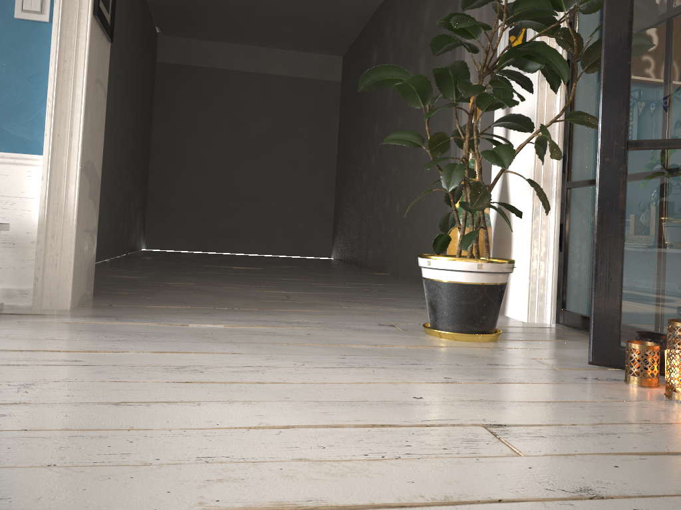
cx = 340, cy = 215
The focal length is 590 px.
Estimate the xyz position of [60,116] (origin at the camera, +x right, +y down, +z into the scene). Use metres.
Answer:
(-1.09, -0.38, 2.30)

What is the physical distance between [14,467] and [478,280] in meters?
1.56

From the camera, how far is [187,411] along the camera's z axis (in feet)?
3.66

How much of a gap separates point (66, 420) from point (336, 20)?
22.4 feet

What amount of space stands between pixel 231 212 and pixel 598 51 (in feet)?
22.3

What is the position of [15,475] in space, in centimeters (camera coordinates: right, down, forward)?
(-44, 35, 79)

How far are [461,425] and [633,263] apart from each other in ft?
2.86

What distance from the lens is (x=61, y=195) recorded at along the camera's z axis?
2291 mm

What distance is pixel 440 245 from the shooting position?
2336 mm

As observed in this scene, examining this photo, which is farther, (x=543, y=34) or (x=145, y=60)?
(x=145, y=60)

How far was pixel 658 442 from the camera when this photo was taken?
109cm

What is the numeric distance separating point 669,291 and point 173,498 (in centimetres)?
144

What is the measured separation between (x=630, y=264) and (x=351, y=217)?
582cm

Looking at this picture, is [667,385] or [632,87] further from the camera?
[632,87]

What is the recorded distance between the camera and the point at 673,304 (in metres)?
1.63

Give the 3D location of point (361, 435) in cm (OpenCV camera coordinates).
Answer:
(4, 39, 104)

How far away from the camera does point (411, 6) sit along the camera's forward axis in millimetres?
5516

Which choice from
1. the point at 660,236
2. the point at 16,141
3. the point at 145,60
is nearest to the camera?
the point at 660,236

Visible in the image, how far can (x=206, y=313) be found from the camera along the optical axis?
2.39m

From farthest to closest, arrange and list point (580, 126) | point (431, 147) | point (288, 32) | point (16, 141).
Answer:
point (288, 32) > point (580, 126) > point (16, 141) > point (431, 147)

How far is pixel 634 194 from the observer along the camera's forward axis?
170cm

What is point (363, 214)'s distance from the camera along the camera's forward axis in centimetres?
687

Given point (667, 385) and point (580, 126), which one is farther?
point (580, 126)
